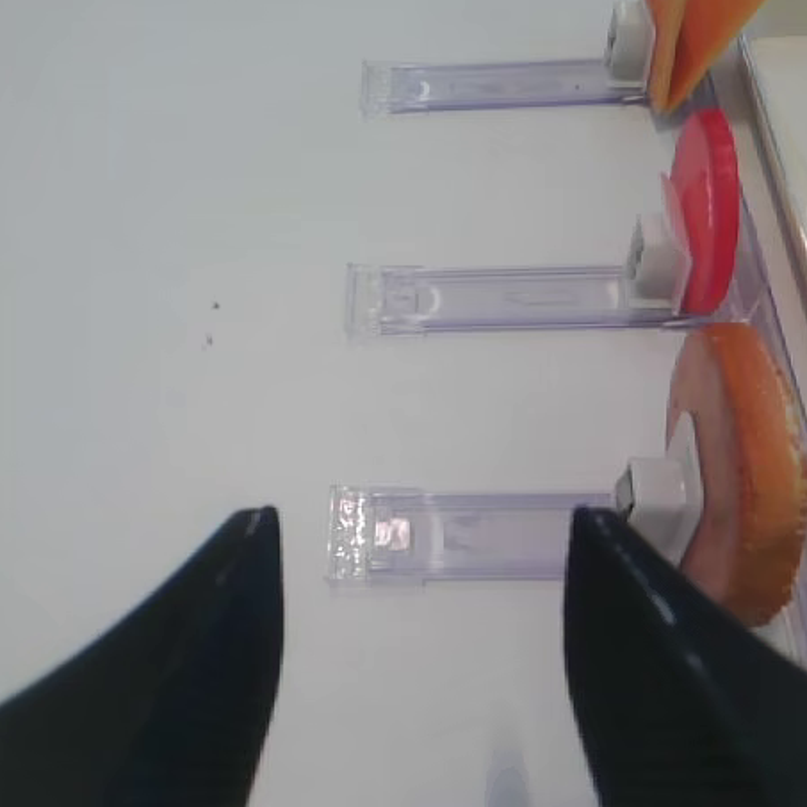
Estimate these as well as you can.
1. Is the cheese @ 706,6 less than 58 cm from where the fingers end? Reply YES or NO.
YES
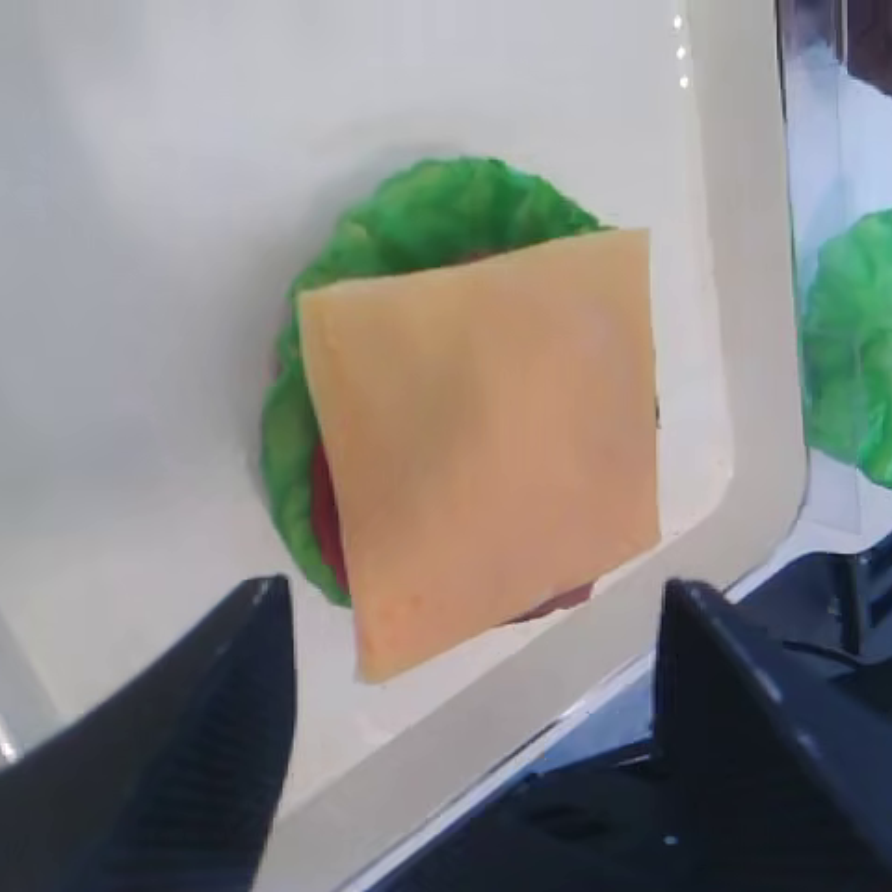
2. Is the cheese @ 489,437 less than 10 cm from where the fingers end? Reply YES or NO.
YES
